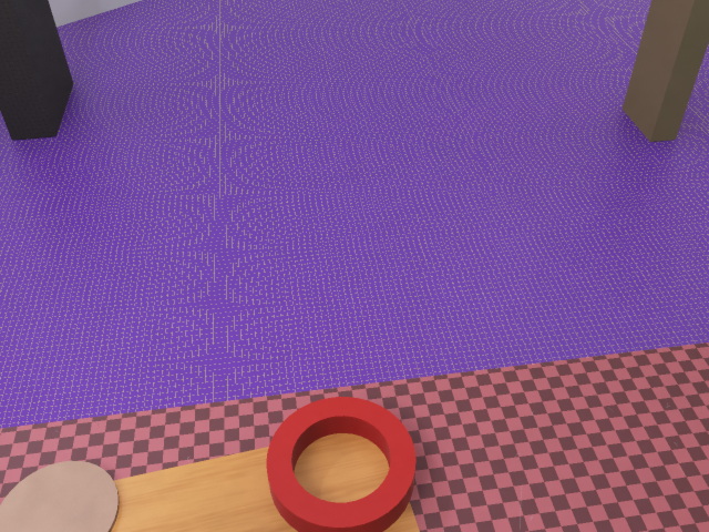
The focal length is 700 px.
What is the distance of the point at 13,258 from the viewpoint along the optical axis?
1.741m

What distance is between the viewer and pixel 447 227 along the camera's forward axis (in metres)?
1.811

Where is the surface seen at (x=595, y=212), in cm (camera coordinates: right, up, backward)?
(63.7, 14.2, -185.2)

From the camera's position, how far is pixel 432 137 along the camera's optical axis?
7.006 ft

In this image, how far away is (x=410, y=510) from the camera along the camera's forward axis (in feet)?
1.732

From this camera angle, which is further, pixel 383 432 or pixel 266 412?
pixel 266 412

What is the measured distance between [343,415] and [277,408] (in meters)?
0.068

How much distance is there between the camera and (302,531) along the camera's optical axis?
1.679ft

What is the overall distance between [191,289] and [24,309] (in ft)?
1.236

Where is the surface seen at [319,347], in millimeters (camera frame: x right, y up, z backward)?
(-75, -176, -1512)

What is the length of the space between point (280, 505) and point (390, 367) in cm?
96.4

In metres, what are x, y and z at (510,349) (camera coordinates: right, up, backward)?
(0.334, -0.179, -1.501)

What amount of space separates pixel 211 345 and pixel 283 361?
16.7 centimetres

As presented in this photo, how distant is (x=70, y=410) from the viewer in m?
1.396

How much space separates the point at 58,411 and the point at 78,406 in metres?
0.038

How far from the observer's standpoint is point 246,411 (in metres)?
0.599

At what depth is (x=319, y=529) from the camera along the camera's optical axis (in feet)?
1.636

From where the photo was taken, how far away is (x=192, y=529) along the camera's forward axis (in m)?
0.519

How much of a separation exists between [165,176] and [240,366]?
2.499 feet
